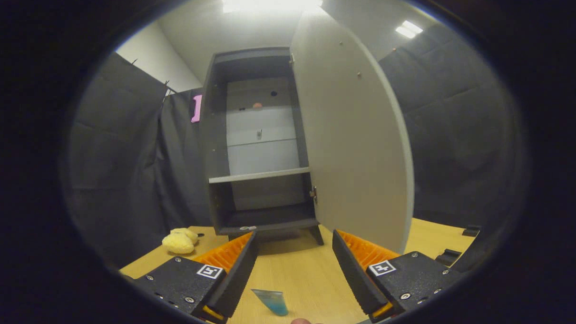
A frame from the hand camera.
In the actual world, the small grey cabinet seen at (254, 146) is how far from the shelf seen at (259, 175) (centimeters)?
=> About 32.4 cm, straight-line.
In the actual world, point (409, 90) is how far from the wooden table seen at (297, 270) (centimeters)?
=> About 123.7 cm, straight-line.
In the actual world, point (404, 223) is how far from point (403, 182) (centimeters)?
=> About 5.9 cm, straight-line.
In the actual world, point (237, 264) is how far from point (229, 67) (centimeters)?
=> About 82.1 cm, straight-line.
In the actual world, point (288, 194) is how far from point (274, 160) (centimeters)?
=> About 19.9 cm, straight-line.
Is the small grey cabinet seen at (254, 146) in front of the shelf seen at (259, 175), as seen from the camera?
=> no
